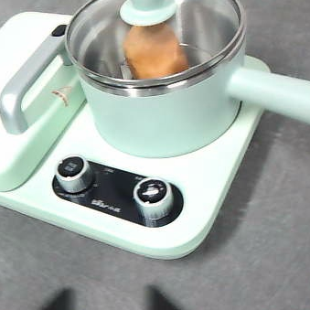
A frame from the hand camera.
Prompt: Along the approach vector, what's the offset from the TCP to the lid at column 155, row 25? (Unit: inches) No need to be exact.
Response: 11 in

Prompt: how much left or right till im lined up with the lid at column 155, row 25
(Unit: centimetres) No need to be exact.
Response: right 4 cm

